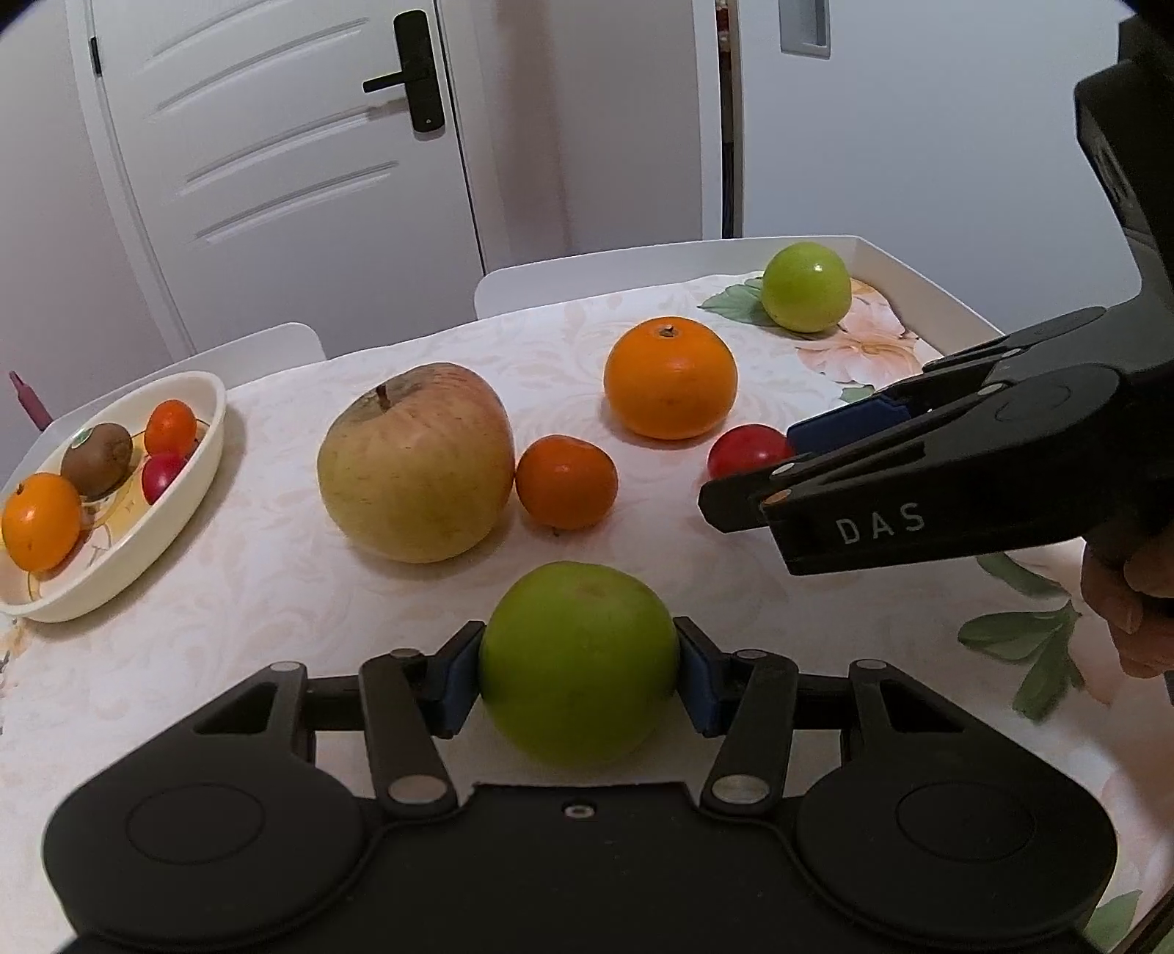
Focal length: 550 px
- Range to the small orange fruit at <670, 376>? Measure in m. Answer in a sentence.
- Seen from the camera, the small orange fruit at <670, 376> lies at a depth of 0.210 meters.
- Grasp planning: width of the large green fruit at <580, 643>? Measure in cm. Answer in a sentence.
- Measured across, the large green fruit at <580, 643> comes to 4.5 centimeters.
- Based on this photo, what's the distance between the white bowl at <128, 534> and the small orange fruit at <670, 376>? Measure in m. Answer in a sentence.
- Going straight from the white bowl at <128, 534> to the small orange fruit at <670, 376> covers 0.241 meters.
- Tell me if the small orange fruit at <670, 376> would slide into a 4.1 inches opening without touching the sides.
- Yes.
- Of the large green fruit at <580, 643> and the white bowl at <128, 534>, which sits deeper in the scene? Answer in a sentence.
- Comparing the white bowl at <128, 534> and the large green fruit at <580, 643>, the more distant object is the white bowl.
